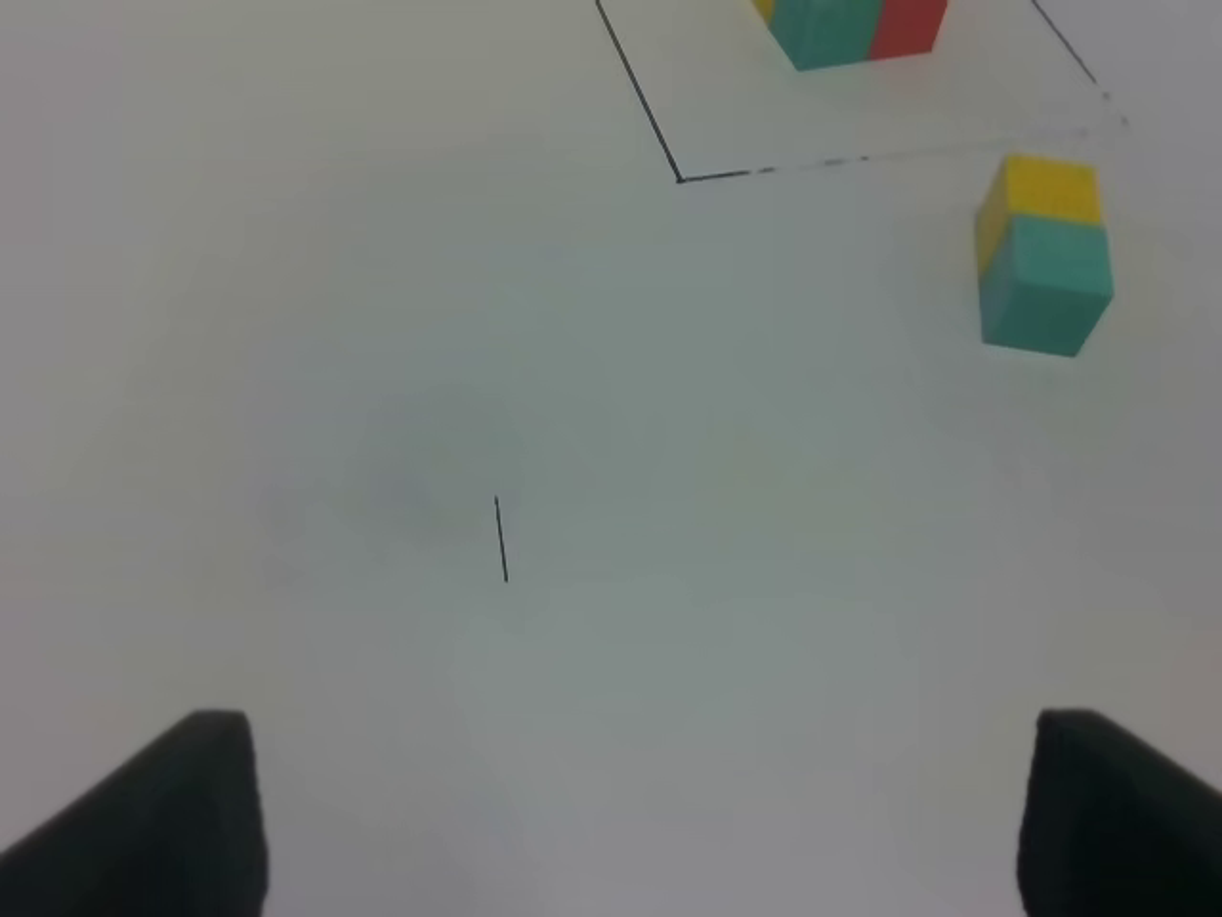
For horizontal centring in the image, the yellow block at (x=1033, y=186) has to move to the left.
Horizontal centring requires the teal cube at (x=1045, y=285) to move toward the left.
